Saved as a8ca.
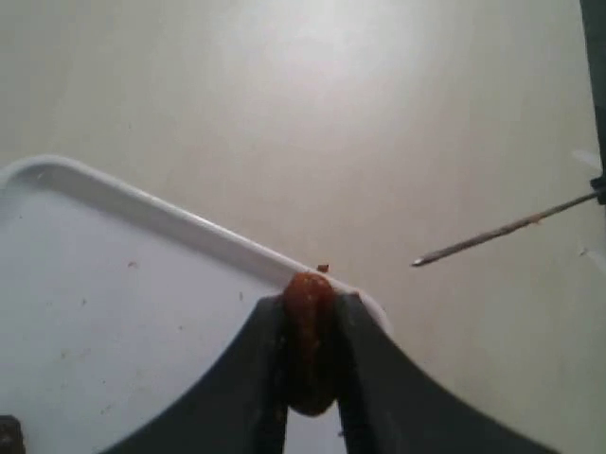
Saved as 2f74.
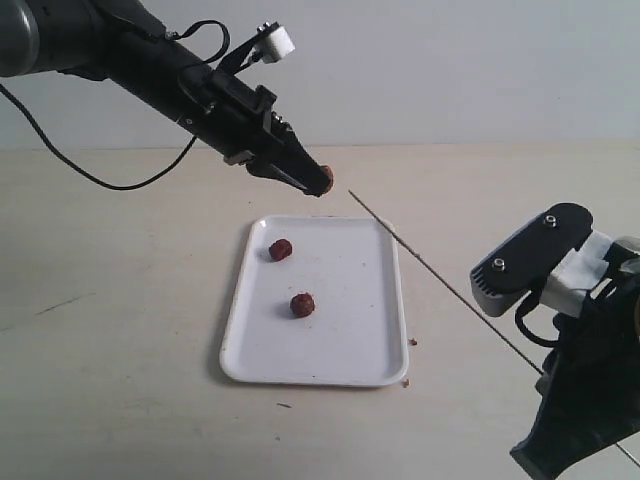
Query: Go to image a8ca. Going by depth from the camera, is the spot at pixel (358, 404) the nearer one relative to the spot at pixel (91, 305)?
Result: Yes.
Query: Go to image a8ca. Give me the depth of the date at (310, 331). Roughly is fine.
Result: 11 cm.
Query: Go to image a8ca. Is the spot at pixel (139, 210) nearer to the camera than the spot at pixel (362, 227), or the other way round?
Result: The spot at pixel (139, 210).
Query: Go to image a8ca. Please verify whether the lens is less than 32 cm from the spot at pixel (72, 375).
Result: Yes.
